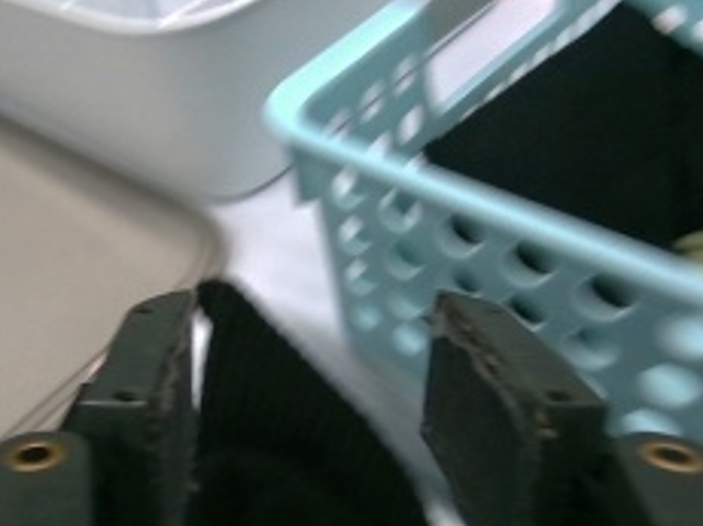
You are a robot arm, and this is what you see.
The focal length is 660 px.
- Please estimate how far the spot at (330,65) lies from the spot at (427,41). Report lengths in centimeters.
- 3.8 cm
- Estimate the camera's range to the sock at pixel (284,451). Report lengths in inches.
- 6.8 in
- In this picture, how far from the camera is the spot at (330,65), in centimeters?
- 16.9 cm
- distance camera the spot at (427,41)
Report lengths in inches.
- 7.6 in
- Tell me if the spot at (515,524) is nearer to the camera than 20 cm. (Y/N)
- Y
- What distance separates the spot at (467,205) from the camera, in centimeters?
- 12.9 cm
